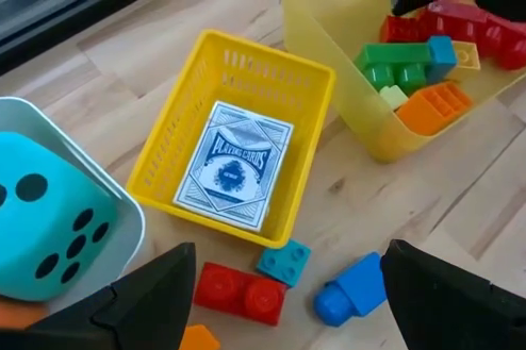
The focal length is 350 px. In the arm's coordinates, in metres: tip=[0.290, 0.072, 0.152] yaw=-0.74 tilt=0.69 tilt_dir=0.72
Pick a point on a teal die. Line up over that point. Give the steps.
Teal die: pixel (5, 217)
Where the gripper would land: (255, 286)
Offset right in the image ≈ -0.141 m
Offset up in the image ≈ 0.031 m
Image right, in the arm's axes = (cos(yaw), sin(yaw)) = (cos(-0.74), sin(-0.74)) = (0.738, -0.674)
Image up, in the arm's axes = (-sin(yaw), cos(yaw)) = (0.674, 0.738)
Move = offset right × image right + offset up × image up = -0.141 × (0.738, -0.674) + 0.031 × (0.674, 0.738) = (-0.083, 0.118) m
Goal = tip + move = (0.290, 0.072) + (-0.083, 0.118) = (0.207, 0.190) m
Distance to move = √((-0.083)² + 0.118²) = 0.144 m
Lined up before the move (within 0.02 m)? 0.144 ≥ 0.02, so no
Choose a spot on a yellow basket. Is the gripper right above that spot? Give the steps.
Yellow basket: pixel (161, 169)
Where the gripper would land: (255, 286)
Offset right in the image ≈ -0.070 m
Offset up in the image ≈ 0.085 m
Image right, in the arm's axes = (cos(yaw), sin(yaw)) = (cos(-0.74), sin(-0.74)) = (0.738, -0.674)
Image up, in the arm's axes = (-sin(yaw), cos(yaw)) = (0.674, 0.738)
Move = offset right × image right + offset up × image up = -0.070 × (0.738, -0.674) + 0.085 × (0.674, 0.738) = (0.006, 0.110) m
Goal = tip + move = (0.290, 0.072) + (0.006, 0.110) = (0.296, 0.182) m
Distance to move = √(0.006² + 0.110²) = 0.110 m
Lined up (within 0.02 m)? 0.110 ≥ 0.02, so no
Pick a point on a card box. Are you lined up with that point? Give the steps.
Card box: pixel (232, 165)
Where the gripper would land: (255, 286)
Offset right in the image ≈ -0.017 m
Offset up in the image ≈ 0.087 m
Image right, in the arm's axes = (cos(yaw), sin(yaw)) = (cos(-0.74), sin(-0.74)) = (0.738, -0.674)
Image up, in the arm's axes = (-sin(yaw), cos(yaw)) = (0.674, 0.738)
Move = offset right × image right + offset up × image up = -0.017 × (0.738, -0.674) + 0.087 × (0.674, 0.738) = (0.046, 0.076) m
Goal = tip + move = (0.290, 0.072) + (0.046, 0.076) = (0.336, 0.148) m
Distance to move = √(0.046² + 0.076²) = 0.089 m
Lined up (within 0.02 m)? 0.089 ≥ 0.02, so no
